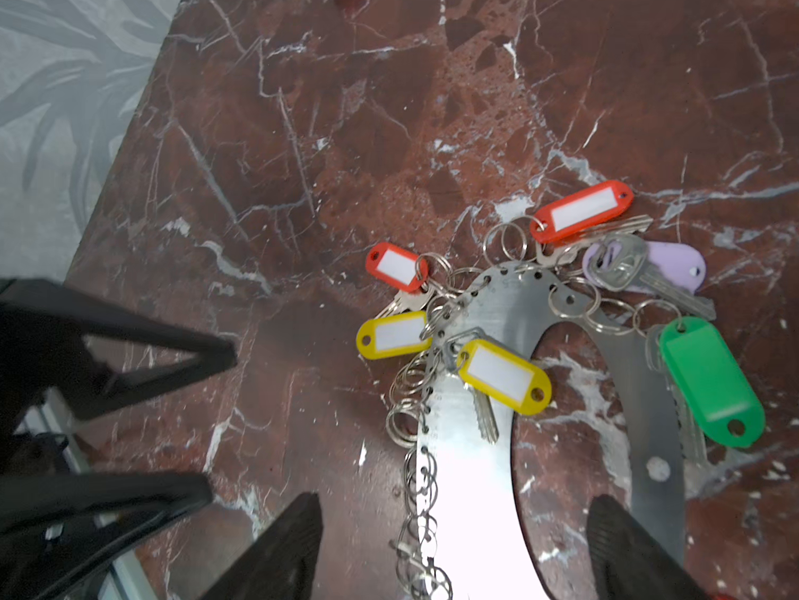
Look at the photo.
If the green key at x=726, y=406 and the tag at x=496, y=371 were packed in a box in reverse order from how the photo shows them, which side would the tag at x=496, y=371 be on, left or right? right
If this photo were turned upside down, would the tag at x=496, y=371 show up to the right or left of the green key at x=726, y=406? right
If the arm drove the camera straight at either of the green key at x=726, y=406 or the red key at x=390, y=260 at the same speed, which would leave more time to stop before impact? the red key
